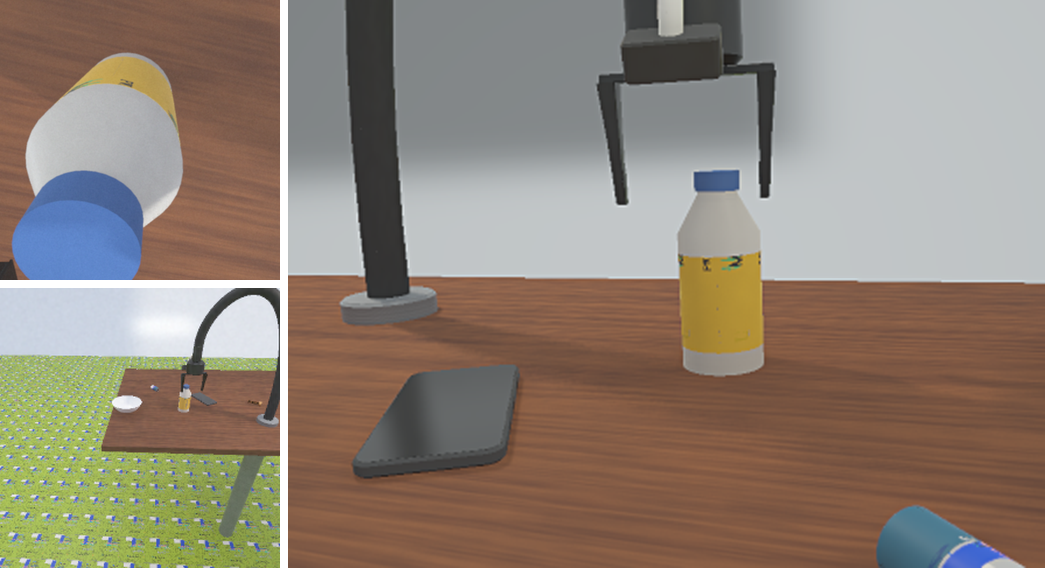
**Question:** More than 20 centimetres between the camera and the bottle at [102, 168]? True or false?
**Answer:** False

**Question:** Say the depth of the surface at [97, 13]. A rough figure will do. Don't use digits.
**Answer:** Seventeen centimetres

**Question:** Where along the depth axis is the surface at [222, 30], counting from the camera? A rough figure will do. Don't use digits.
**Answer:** Seventeen centimetres

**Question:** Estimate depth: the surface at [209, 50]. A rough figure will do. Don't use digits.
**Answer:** Eighteen centimetres

